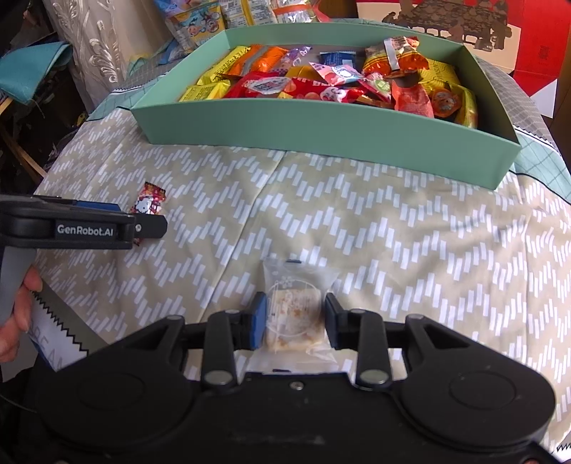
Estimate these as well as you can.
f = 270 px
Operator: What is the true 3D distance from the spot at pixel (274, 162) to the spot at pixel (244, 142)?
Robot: 3.9 cm
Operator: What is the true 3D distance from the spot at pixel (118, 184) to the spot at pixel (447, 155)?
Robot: 33.5 cm
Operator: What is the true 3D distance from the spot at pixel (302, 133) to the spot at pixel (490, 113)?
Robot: 20.0 cm
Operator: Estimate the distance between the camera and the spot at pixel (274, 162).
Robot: 23.5 cm
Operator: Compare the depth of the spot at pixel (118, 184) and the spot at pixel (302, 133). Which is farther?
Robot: the spot at pixel (118, 184)
